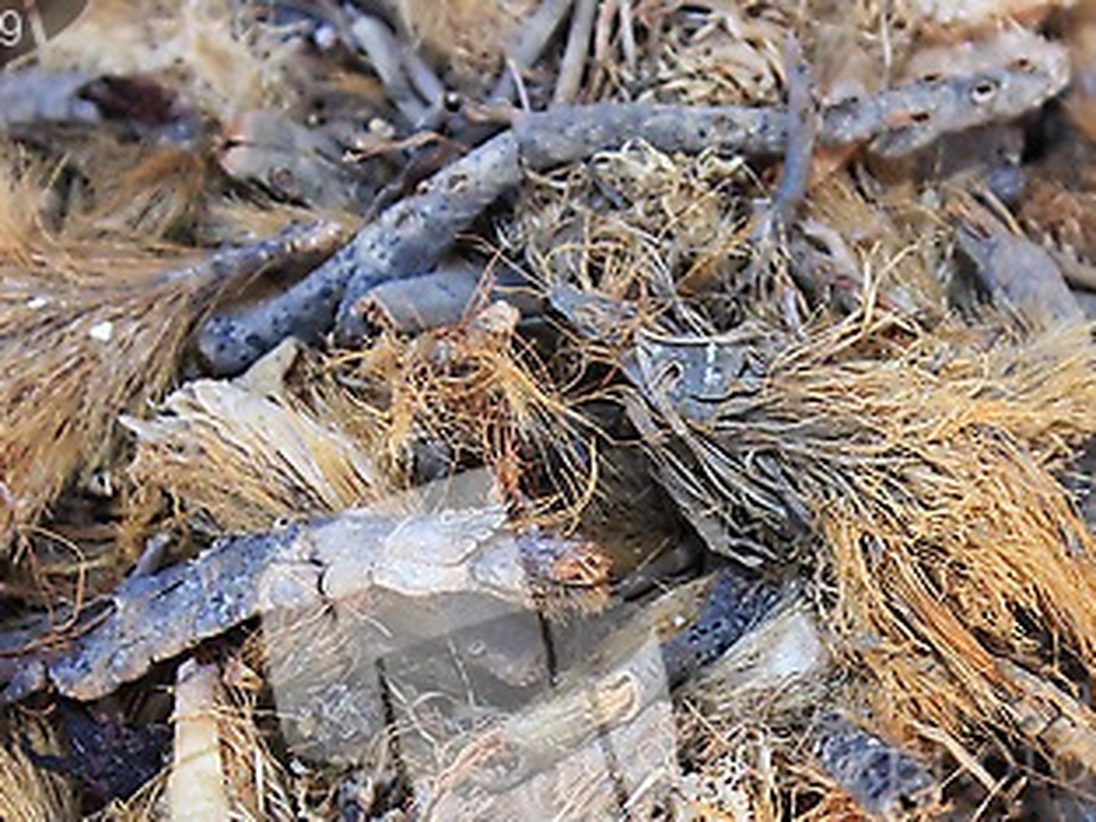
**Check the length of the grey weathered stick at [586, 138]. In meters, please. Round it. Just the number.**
0.13

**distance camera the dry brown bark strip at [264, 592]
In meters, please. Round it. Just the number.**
0.37

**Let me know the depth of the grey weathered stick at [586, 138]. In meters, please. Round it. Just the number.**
0.41

